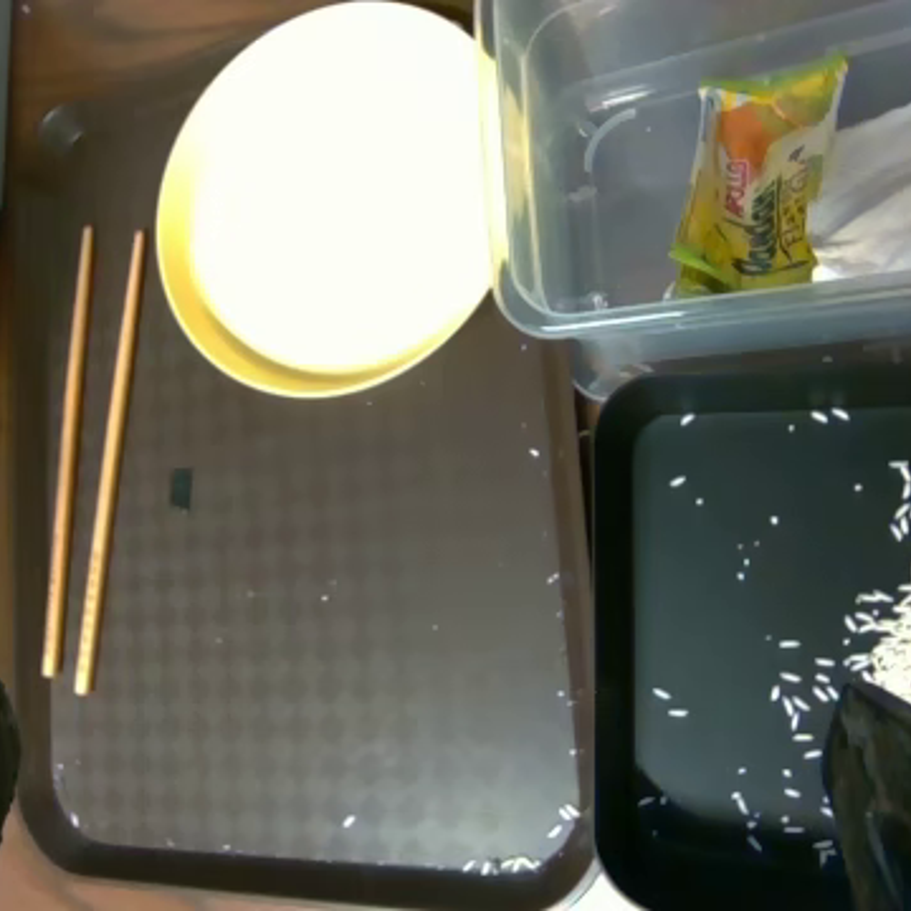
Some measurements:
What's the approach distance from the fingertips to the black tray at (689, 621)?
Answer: 19cm
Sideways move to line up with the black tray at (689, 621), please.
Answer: 11cm right
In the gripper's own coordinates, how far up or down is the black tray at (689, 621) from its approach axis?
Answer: 12cm down
